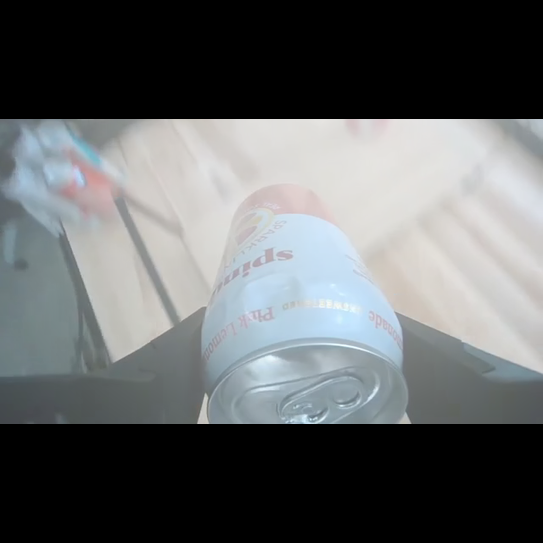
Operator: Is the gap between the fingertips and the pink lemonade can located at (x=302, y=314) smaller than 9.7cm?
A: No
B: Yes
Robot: B
